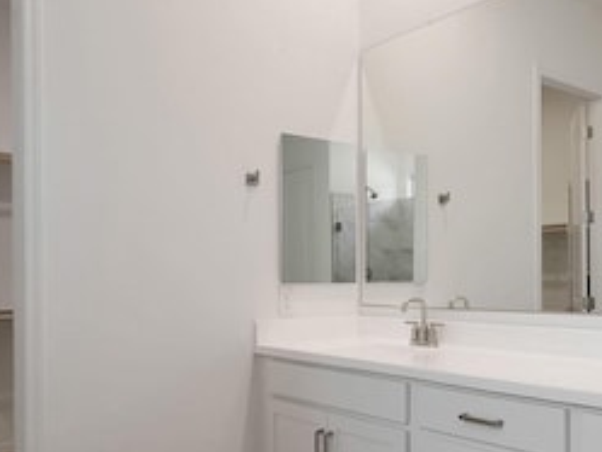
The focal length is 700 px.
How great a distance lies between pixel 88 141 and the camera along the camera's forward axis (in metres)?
2.47

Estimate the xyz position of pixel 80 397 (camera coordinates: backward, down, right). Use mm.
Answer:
(-2393, 568, -690)

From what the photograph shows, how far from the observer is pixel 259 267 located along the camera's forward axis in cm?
279

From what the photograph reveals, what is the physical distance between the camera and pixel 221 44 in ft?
9.11

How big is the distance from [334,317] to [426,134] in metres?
0.85

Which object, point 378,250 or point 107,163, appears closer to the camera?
point 107,163

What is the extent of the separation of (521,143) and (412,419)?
1040 millimetres

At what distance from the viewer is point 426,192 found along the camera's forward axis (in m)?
2.78

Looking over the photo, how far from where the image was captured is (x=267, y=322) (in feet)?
9.12

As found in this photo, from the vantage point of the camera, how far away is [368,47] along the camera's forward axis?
121 inches

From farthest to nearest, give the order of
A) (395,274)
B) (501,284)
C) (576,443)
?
(395,274), (501,284), (576,443)

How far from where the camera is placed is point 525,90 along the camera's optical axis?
2.36m

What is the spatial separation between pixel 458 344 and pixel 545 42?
3.66 ft

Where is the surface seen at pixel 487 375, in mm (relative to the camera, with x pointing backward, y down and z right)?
(-1740, 392, 489)

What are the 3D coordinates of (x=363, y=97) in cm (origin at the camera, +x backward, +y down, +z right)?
(-310, -55, 30)

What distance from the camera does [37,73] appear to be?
7.88ft

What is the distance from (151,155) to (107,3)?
51 centimetres

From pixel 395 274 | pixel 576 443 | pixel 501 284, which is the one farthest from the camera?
pixel 395 274

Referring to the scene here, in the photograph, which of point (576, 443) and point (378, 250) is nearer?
point (576, 443)

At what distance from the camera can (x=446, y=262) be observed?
2.66 meters

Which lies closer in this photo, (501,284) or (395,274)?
(501,284)

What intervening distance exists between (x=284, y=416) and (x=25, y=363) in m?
0.85

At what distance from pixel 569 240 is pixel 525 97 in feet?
1.75
